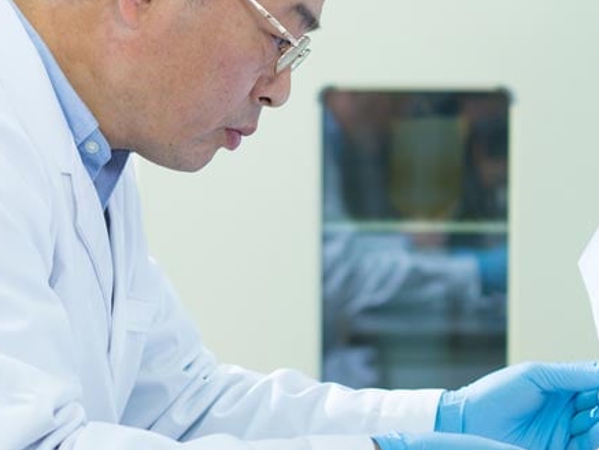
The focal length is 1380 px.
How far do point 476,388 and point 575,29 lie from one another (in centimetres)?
104

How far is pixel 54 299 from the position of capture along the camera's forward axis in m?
1.01

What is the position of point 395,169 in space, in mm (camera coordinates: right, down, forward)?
(164, -95, 2345)

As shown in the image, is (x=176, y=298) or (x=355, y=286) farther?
(x=355, y=286)

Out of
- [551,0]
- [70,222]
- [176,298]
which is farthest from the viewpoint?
[551,0]

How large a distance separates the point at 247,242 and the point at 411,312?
0.33m

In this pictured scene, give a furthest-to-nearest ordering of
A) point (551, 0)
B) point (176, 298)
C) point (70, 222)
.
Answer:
point (551, 0), point (176, 298), point (70, 222)

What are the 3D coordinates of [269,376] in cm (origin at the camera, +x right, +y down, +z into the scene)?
(-3, 16, 146)

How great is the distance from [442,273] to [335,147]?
0.93 feet

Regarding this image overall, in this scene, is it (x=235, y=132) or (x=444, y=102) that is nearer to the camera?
(x=235, y=132)

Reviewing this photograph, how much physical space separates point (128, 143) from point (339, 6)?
98cm

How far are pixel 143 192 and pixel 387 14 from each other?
488 mm

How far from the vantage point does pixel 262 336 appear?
2231 millimetres

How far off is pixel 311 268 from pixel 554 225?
1.31ft

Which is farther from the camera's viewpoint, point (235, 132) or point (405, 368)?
point (405, 368)

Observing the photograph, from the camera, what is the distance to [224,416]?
1.40 meters

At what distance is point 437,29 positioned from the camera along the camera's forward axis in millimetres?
2220

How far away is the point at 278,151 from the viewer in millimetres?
2232

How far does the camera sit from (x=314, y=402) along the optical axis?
4.62 ft

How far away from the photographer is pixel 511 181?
2.25 meters

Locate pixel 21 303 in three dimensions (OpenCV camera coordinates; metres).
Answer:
(-0.19, 0.05, 0.97)

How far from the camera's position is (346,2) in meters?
2.22

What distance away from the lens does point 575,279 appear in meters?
2.22
